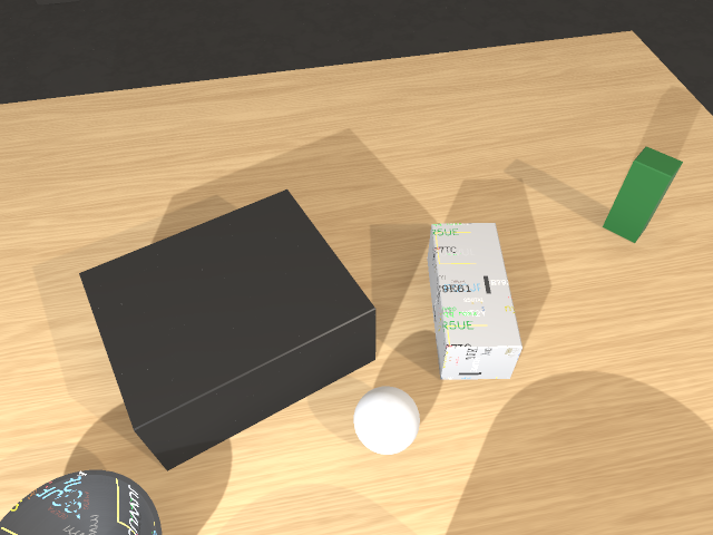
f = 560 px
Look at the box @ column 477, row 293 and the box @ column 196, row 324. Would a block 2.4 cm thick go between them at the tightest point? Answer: Yes
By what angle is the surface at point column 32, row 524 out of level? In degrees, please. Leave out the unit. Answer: 61
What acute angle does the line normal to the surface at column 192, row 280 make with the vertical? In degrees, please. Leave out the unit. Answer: 0
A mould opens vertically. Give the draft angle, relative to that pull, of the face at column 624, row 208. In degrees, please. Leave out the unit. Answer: 0
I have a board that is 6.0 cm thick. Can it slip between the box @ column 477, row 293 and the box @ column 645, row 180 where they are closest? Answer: Yes
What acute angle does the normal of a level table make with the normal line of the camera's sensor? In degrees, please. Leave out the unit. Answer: 39
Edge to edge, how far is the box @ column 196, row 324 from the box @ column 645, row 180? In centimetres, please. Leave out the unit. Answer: 23.9
